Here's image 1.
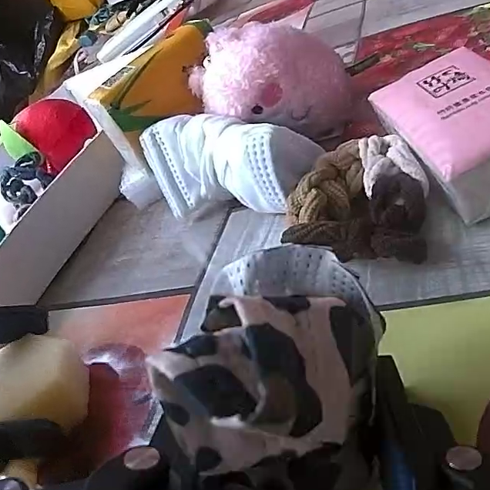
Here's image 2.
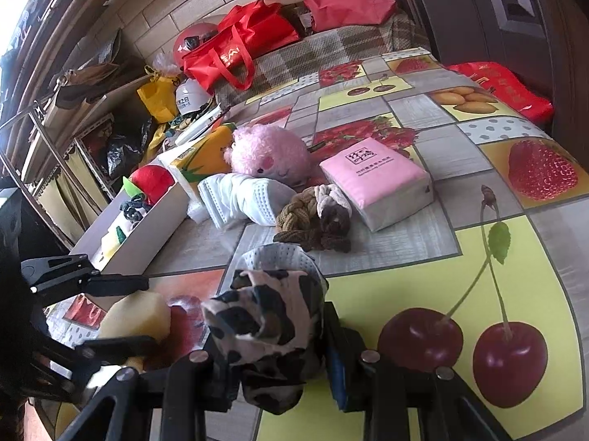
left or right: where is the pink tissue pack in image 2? Right
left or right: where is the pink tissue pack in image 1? Right
